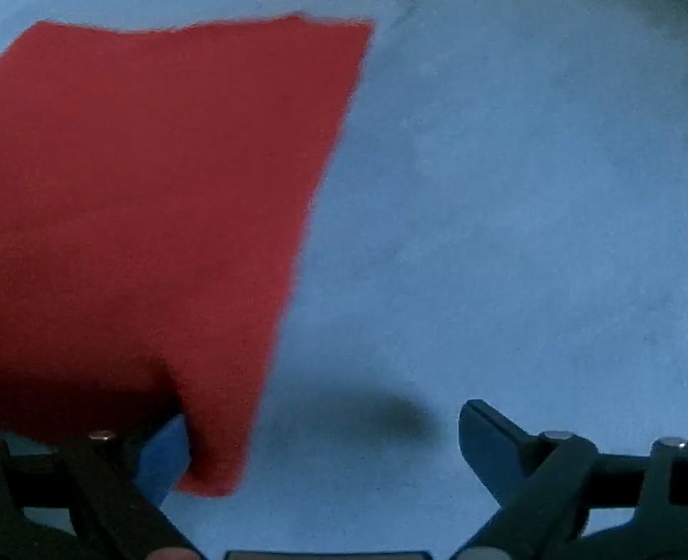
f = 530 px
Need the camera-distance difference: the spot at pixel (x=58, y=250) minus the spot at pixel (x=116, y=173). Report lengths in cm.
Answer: -3.3 cm
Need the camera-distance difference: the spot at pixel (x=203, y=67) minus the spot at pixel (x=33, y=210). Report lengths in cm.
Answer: 10.0 cm
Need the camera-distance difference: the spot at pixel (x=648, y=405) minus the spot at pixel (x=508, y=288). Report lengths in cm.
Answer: -2.9 cm
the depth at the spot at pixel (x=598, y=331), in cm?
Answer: 16.9 cm
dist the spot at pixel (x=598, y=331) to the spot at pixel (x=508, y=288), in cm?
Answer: 3.6 cm
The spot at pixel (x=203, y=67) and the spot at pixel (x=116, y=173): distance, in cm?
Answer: 11.0 cm
